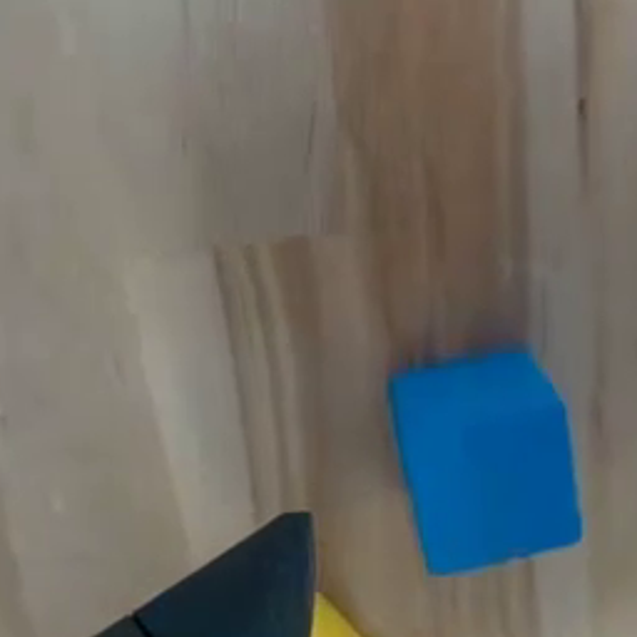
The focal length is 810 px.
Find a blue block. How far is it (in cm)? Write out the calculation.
Pixel: (476, 406)
Endpoints: (466, 360), (510, 557)
Span in the image = sqrt((510 - 466)**2 + (557 - 360)**2) = 202 px
Actual span ~ 3.9 cm
Distance from the camera = focal length * actual span / span in the image = 810 * 3.9 / 202 = 15.6 cm
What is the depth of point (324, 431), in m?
0.165
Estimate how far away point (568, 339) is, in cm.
16.3
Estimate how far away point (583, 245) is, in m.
0.156
